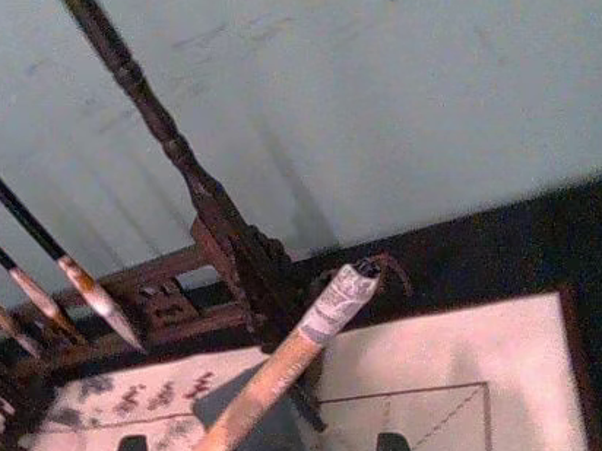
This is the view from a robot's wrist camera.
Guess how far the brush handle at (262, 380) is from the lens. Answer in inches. 8.7 inches
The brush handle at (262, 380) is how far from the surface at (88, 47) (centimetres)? 27.3 centimetres
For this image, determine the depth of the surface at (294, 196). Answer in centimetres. 43.2 centimetres
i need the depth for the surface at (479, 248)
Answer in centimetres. 37.5 centimetres
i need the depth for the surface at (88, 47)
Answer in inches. 15.0 inches
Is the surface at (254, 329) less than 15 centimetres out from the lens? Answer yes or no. No
